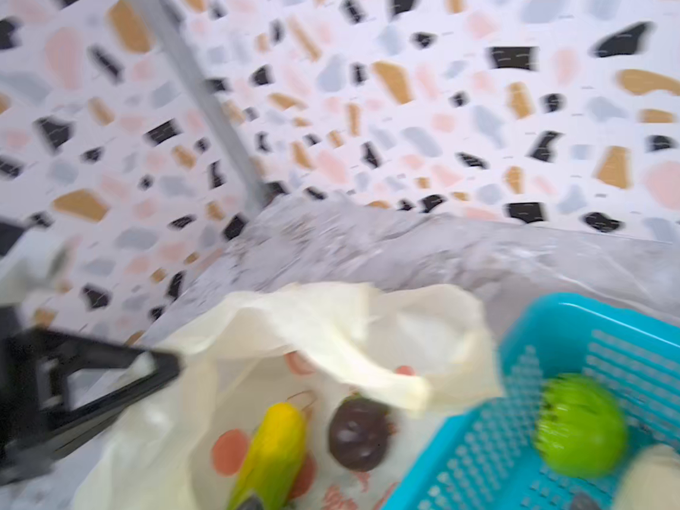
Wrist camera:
how far away is the point at (612,269) from the camera in this shot
I need it in cm. -> 41.1cm
From the camera, how far is the point at (93,18)? I need it in cm. -> 65.0cm
please estimate depth for the point at (590,102)
I need it in cm. -> 39.8cm
What distance separates the point at (69,155) from the camera? I need it in cm. -> 65.1cm
So is the point at (432,500) further from the camera than 20cm, would you say? (yes/no) -> yes
